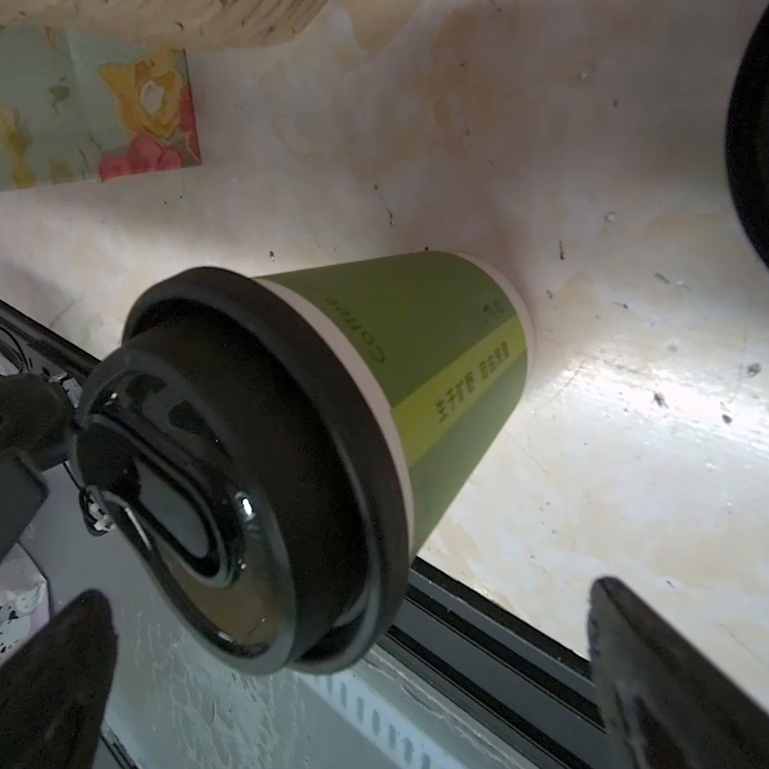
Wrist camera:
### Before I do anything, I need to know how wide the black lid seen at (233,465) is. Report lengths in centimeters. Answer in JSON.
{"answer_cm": 8.7}

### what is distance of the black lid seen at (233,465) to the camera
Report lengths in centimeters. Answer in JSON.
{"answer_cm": 9.7}

